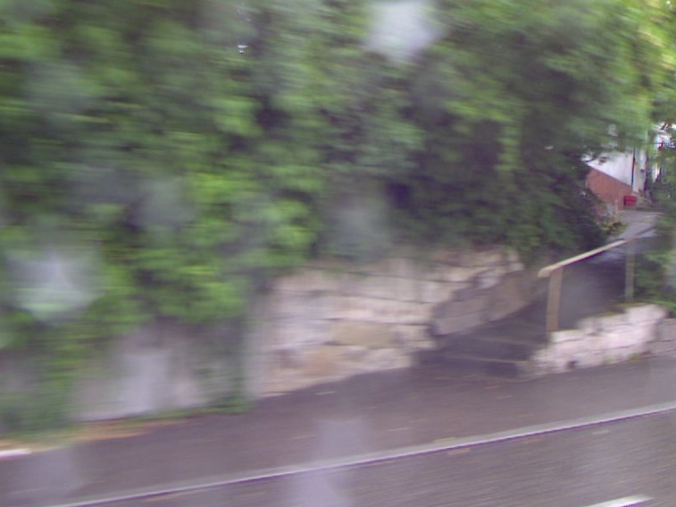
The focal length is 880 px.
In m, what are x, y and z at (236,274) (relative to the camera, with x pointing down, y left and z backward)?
(0.16, 0.84, -7.23)

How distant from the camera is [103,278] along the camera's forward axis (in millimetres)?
6549

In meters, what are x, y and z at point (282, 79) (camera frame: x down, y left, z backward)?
(-1.30, 0.43, -6.78)

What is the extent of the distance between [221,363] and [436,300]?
3.25m

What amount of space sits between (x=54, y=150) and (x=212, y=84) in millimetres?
1349

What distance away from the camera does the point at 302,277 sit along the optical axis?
8.17m

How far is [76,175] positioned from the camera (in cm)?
650

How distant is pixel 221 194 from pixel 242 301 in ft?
3.32

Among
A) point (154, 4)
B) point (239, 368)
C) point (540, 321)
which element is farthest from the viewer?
point (540, 321)

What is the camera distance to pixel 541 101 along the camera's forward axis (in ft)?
26.7

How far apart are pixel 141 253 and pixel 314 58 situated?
2164mm

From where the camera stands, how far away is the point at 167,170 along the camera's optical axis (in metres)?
6.77

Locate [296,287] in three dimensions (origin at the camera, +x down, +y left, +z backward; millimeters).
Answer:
(302, 390, -8048)

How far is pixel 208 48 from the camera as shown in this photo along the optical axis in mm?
6713

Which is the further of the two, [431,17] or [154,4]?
[431,17]

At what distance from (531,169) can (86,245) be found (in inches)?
269

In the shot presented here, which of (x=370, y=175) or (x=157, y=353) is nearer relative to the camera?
(x=157, y=353)

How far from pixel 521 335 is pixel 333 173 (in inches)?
119

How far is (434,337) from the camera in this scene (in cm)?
972

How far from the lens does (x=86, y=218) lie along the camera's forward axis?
6.44 meters

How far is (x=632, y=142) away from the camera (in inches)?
322

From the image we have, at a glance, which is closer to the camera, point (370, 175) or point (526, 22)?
point (526, 22)

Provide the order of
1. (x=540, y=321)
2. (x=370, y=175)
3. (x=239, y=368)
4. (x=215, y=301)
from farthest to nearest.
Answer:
(x=540, y=321) > (x=370, y=175) > (x=239, y=368) > (x=215, y=301)
